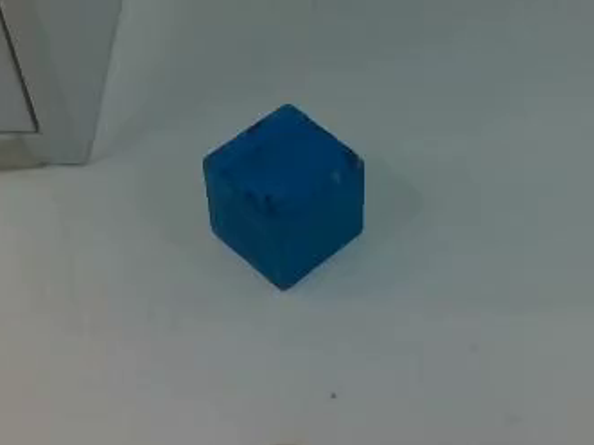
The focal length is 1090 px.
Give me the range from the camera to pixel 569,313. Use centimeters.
46.5 centimeters.
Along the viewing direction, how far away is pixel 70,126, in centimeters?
51.0 centimeters.
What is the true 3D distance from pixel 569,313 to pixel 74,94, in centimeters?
24.5 centimeters.
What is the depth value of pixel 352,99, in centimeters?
55.6 centimeters.
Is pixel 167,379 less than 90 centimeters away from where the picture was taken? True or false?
True.
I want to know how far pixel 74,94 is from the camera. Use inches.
20.1 inches.
